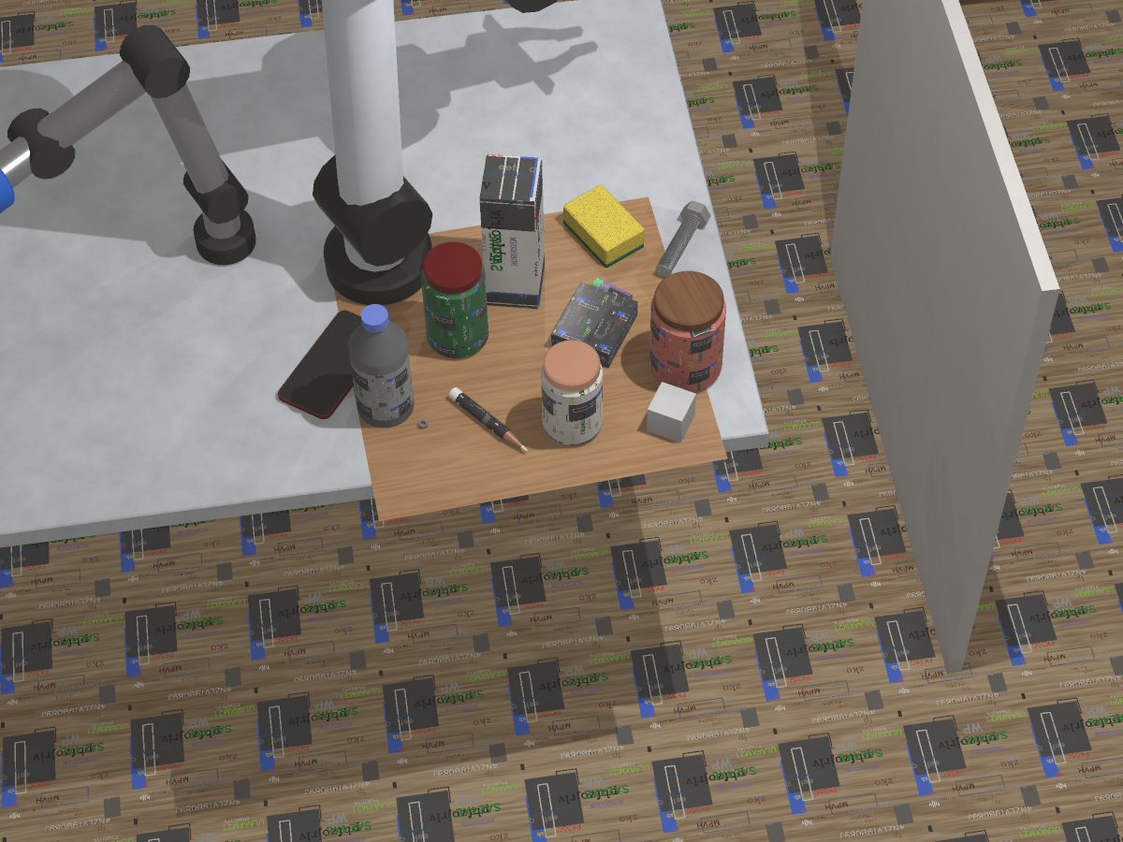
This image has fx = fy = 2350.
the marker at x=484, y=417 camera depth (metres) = 2.72
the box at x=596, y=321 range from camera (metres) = 2.78
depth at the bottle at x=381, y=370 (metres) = 2.64
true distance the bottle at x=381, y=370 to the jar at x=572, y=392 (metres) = 0.22
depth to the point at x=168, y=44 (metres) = 2.58
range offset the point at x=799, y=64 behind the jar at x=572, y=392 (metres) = 1.29
